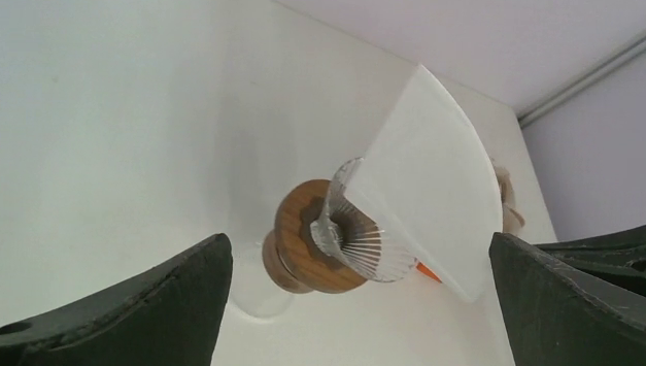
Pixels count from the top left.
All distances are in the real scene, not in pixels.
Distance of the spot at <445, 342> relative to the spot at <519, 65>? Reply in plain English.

The straight-line distance between the spot at <519, 65> and the spot at <445, 342> is 58.7 centimeters.

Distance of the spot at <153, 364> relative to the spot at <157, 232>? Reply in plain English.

The straight-line distance between the spot at <157, 232> and the spot at <153, 364> is 37.3 centimeters.

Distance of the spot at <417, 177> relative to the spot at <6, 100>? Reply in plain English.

The straight-line distance between the spot at <6, 100> and the spot at <417, 177> is 39.0 centimeters.

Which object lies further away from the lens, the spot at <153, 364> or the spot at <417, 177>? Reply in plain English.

When the spot at <153, 364> and the spot at <417, 177> are compared by camera distance, the farther is the spot at <417, 177>.

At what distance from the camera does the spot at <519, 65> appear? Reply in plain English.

The camera is separated from the spot at <519, 65> by 86.7 centimeters.

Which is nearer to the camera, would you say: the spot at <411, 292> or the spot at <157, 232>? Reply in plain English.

Measured from the camera, the closer of the spot at <411, 292> and the spot at <157, 232> is the spot at <157, 232>.

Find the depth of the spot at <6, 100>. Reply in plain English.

Looking through the camera, the spot at <6, 100> is about 43.2 centimeters away.

